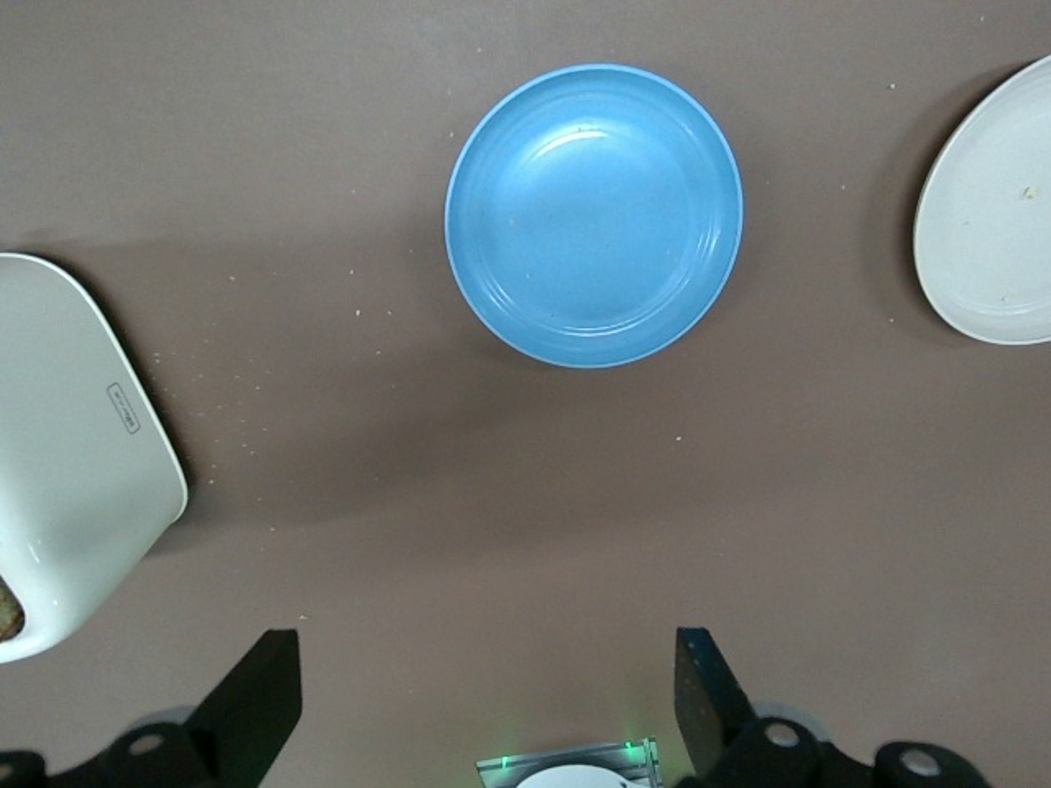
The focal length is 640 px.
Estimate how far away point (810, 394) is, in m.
0.509
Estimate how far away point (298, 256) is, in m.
0.450
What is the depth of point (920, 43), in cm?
40.5
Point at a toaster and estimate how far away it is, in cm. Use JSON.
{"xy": [66, 444], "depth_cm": 39.0}
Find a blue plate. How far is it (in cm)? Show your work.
Position in the image: (593, 214)
Edges: (594, 64), (594, 368)
Apparent size = 368 - 64 = 304 px
Physical size ≈ 20.0 cm
Depth = focal length · physical size / apparent size = 640 · 20.0 / 304 = 42.1 cm
